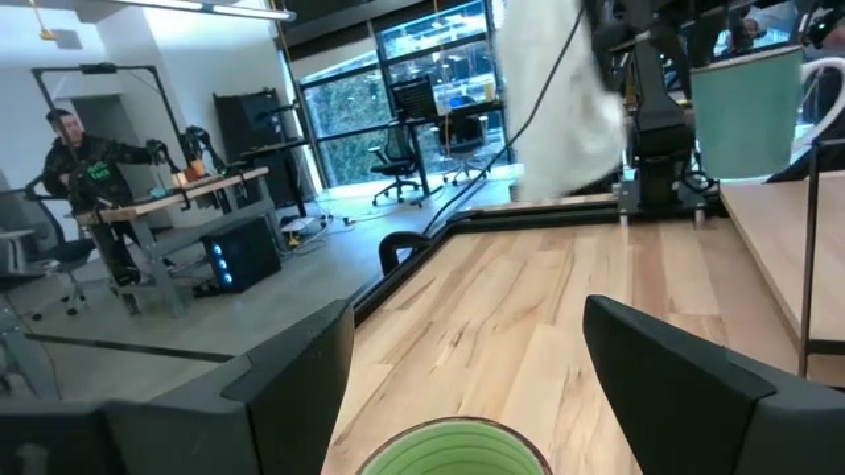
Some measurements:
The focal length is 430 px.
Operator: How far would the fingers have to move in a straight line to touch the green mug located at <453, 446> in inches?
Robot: 4.9 inches
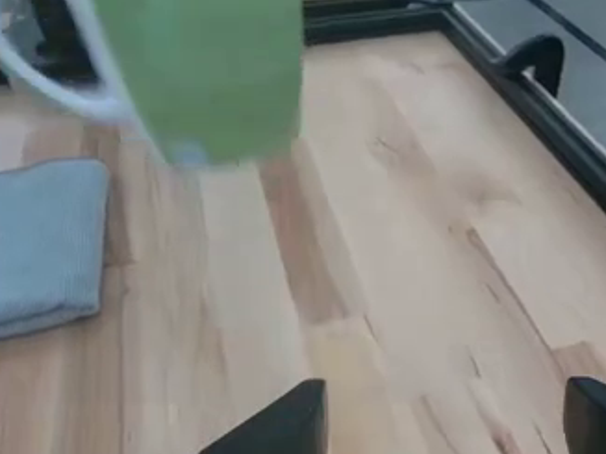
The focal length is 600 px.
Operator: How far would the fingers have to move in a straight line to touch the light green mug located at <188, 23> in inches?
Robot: 6.7 inches
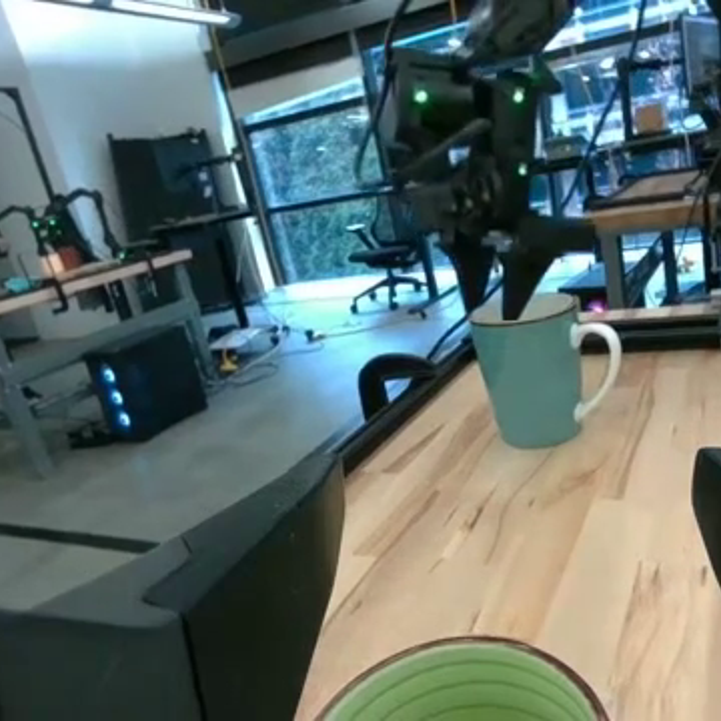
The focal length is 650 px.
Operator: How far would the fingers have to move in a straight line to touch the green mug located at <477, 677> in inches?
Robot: 4.8 inches
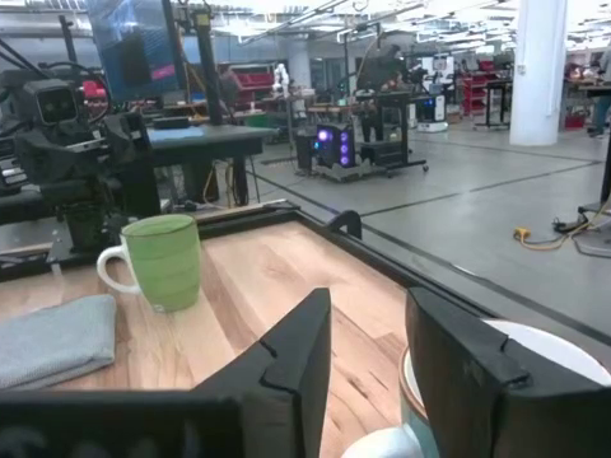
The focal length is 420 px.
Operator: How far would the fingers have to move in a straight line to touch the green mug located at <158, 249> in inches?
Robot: 16.2 inches
